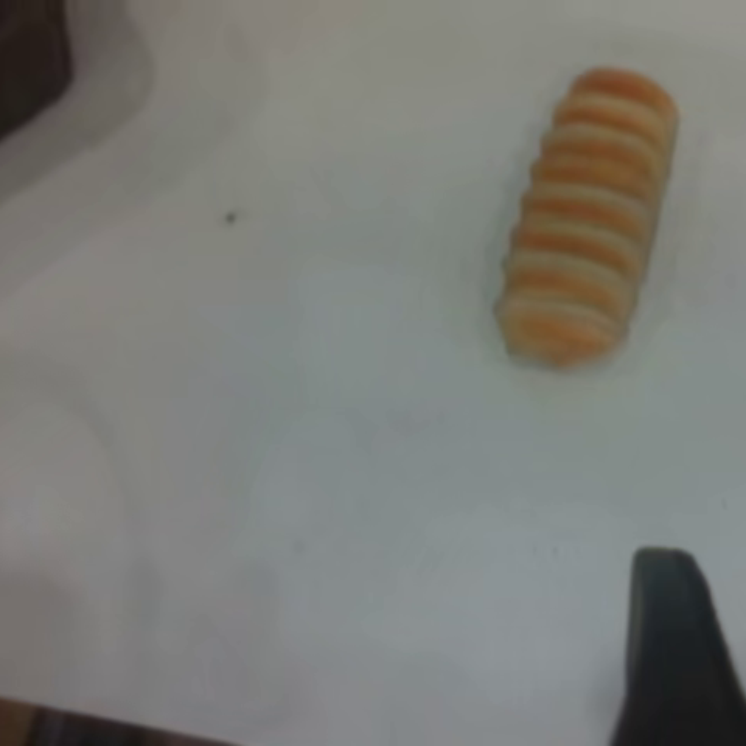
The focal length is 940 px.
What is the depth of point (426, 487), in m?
0.438
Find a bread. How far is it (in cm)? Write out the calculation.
Pixel: (585, 218)
Edge pixels: (552, 366), (623, 69)
Size in pixels = sqrt((623 - 552)^2 + (366 - 69)^2) = 305 px
True size: about 14.5 cm
Depth = focal length * true size / size in pixels = 940 * 14.5 / 305 = 44.7 cm
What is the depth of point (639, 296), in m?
0.456
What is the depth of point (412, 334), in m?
0.460
